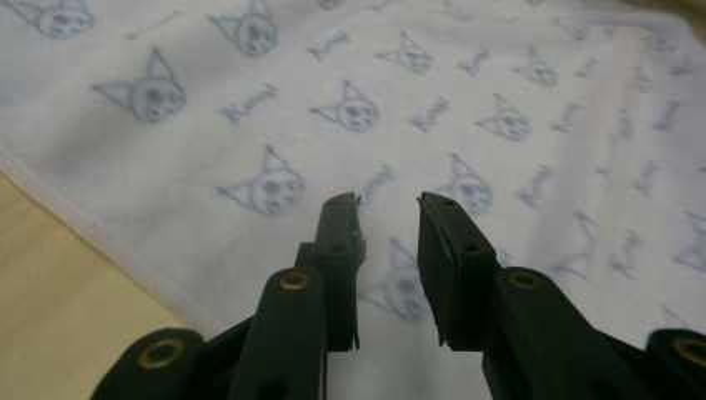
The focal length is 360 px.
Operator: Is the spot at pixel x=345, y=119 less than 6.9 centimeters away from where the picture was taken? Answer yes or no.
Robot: no
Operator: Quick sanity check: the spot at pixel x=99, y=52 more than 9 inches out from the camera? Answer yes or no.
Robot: no
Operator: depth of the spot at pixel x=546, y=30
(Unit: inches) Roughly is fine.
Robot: It's about 9 inches away.
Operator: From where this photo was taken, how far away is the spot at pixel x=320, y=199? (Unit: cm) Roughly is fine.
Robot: Depth: 13 centimeters.
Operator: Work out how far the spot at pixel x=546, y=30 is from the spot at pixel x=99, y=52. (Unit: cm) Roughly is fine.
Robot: Best guess: 26 centimeters.
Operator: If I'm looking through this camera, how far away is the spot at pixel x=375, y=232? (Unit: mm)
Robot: Depth: 127 millimeters.
